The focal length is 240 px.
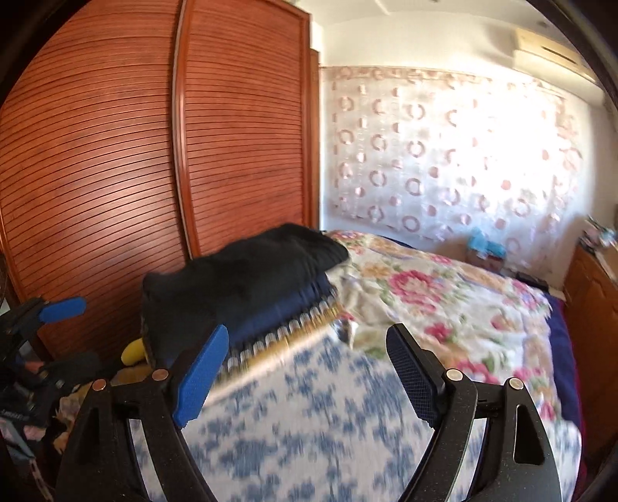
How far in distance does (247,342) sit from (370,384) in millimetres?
151

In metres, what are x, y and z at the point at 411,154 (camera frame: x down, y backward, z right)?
(-0.793, -1.537, 0.754)

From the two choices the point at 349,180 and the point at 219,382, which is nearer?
the point at 219,382

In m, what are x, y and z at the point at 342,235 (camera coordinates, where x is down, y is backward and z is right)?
(-0.150, -1.326, 0.184)

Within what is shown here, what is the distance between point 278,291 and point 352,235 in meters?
1.120

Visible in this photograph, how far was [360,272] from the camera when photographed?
40.19 inches

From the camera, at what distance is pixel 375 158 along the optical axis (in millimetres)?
1709

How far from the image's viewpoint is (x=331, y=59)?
4.989ft

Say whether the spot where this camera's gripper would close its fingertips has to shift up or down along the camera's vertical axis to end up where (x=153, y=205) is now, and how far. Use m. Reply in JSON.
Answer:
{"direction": "up", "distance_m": 0.217}

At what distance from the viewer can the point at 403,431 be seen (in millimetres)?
191

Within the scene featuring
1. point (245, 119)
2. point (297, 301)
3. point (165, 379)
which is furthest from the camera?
point (245, 119)

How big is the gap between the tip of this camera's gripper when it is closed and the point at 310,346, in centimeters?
19.4

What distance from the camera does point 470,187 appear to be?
53.71 inches

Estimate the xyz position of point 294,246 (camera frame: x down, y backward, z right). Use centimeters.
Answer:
(-1.9, -28.0, -1.7)

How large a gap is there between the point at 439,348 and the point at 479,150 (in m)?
1.439

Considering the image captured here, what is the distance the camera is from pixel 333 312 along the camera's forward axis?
33.0cm

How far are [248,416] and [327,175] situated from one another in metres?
2.028

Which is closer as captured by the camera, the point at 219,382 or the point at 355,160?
the point at 219,382

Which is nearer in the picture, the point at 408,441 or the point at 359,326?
the point at 408,441

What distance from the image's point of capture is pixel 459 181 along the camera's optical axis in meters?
1.404

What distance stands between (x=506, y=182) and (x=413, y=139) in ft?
2.484

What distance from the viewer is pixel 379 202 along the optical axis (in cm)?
183.7

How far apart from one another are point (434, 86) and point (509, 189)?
903mm

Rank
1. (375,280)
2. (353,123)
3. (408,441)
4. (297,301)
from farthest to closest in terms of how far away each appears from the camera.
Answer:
(353,123), (375,280), (297,301), (408,441)

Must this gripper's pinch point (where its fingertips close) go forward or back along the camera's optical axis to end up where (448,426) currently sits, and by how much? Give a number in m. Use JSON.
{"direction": "back", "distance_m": 0.081}

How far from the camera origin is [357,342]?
2.111 feet

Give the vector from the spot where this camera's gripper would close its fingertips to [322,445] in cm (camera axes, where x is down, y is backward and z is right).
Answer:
(14.3, -5.7, 1.2)
